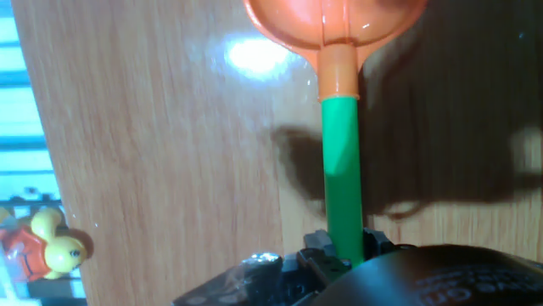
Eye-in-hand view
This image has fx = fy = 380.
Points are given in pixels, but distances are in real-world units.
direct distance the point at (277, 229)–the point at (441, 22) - 170 millimeters
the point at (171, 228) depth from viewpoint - 289 millimeters
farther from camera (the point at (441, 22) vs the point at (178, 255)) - The point at (178, 255)
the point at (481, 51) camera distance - 224 millimeters
